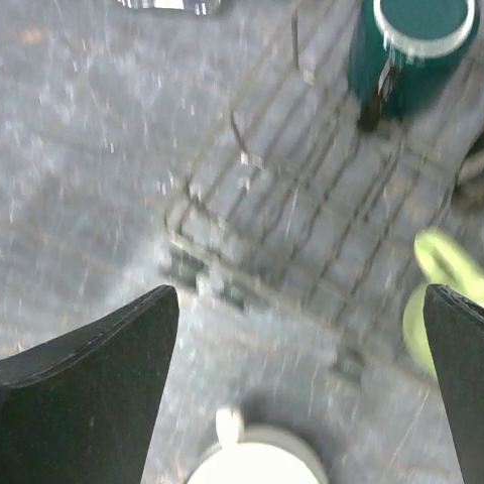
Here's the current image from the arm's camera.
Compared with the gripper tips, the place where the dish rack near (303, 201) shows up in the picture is higher.
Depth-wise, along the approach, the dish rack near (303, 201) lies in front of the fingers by 7 in.
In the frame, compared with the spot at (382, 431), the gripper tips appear higher.
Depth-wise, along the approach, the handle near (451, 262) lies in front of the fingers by 3 in.
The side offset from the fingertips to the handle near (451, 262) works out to 4 in right.
